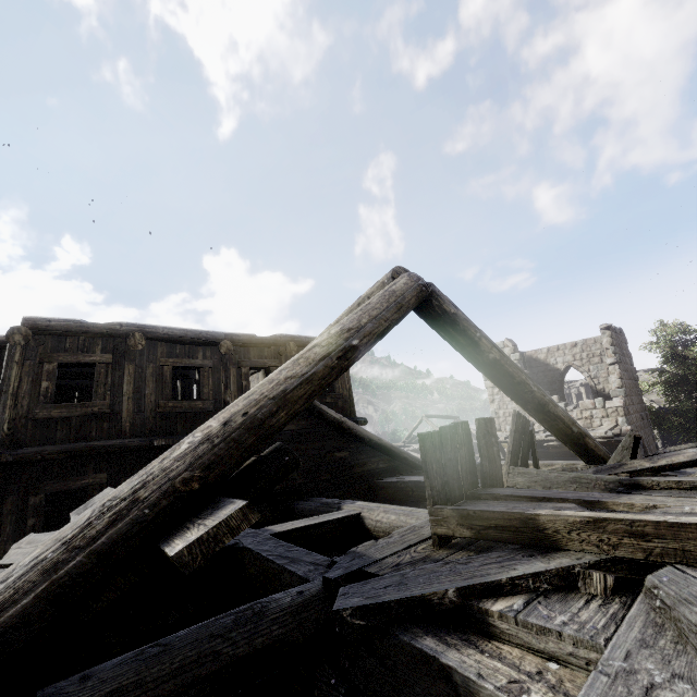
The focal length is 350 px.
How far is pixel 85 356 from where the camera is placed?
8109mm

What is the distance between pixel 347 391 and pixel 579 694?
11.5 metres

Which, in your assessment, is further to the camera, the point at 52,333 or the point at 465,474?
the point at 52,333

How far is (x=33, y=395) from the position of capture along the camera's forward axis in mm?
7410

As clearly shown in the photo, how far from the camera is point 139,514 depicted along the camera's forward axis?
80.0 inches

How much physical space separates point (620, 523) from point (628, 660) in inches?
31.0

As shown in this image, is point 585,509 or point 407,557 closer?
point 585,509

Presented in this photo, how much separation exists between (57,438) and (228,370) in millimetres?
4039

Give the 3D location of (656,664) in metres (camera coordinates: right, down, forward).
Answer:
(1.11, 1.15, 1.26)

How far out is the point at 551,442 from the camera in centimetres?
1564

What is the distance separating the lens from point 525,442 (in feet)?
13.8

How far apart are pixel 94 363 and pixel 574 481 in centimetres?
956

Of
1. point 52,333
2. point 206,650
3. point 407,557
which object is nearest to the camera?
point 206,650

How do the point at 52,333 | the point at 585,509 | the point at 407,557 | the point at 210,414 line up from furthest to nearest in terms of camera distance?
the point at 210,414, the point at 52,333, the point at 407,557, the point at 585,509

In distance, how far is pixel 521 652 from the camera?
1645 mm

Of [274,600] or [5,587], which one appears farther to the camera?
[274,600]

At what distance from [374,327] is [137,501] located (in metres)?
2.45

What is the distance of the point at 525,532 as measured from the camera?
230cm

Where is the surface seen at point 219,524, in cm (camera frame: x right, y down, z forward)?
(-70, 96, 190)

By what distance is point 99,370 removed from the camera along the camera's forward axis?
324 inches

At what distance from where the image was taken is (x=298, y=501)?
23.4 ft

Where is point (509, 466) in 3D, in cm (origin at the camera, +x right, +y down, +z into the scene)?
(180, 132, 390)

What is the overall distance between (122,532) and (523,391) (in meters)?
5.07
